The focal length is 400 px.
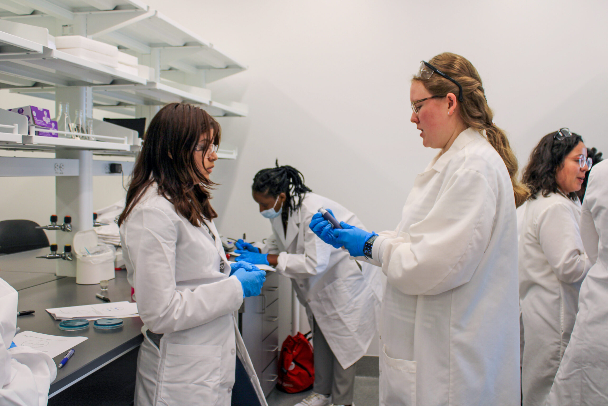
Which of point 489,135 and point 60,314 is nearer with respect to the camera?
point 489,135

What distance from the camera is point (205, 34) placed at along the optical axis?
9.74 ft

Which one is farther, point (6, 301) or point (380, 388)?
point (380, 388)

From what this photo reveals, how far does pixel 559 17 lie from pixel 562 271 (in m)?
1.80

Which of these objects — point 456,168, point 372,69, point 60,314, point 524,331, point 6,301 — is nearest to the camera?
point 6,301

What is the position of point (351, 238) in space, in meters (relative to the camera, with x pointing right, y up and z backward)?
(0.15, -0.11, -1.30)

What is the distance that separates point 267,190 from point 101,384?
3.71 feet

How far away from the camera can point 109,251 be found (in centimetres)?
197

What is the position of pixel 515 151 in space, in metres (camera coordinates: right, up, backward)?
(1.35, 0.33, -2.57)

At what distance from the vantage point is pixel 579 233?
1.74m

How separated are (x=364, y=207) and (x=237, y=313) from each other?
124 centimetres

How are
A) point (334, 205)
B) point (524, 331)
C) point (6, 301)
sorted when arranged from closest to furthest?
point (6, 301), point (524, 331), point (334, 205)

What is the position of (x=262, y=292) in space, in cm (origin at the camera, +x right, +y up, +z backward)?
(-23, -49, -221)

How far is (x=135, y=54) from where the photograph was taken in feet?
8.60

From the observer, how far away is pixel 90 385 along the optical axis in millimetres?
1576

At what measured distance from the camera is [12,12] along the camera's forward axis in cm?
178

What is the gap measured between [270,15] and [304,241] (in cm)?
170

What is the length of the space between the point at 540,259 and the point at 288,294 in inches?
63.2

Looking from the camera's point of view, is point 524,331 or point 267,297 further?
point 267,297

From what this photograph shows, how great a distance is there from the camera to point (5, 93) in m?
2.27

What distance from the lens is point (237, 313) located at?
1.97 metres

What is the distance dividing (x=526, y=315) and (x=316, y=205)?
110cm

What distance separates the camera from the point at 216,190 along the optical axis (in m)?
3.04
